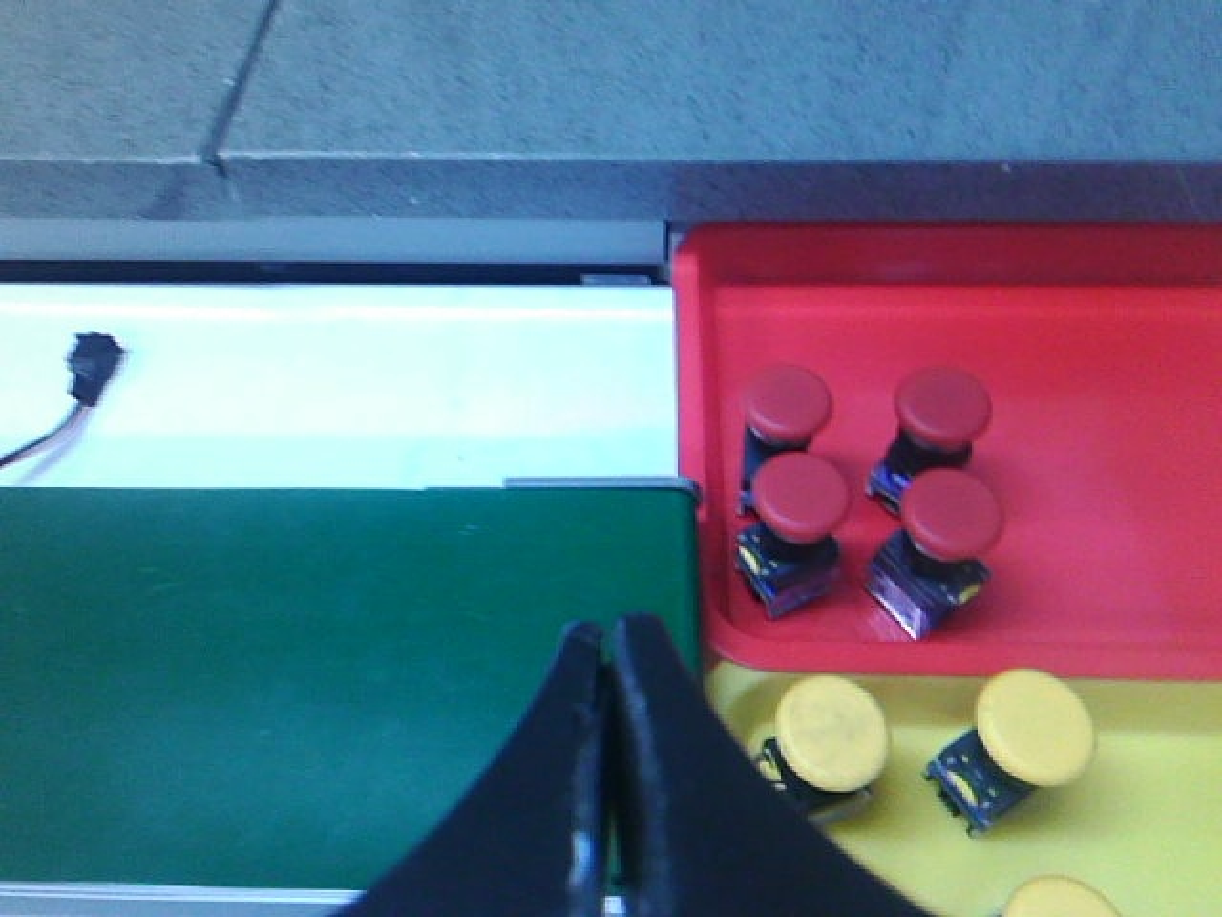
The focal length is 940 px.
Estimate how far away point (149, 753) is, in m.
0.322
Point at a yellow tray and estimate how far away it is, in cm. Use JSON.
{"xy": [1135, 830], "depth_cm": 36.1}
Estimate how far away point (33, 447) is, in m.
0.473
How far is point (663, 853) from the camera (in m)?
0.068
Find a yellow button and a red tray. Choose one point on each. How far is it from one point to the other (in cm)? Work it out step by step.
Yellow button: pixel (1033, 725), depth: about 31.0 cm
Red tray: pixel (1089, 325), depth: about 50.1 cm
Offset across the image: about 19.2 cm
Depth offset = 50.1 - 31.0 = 19.1 cm
Total distance = sqrt(offset across the image^2 + depth offset^2) = sqrt(19.2^2 + 19.1^2) = 27.1 cm
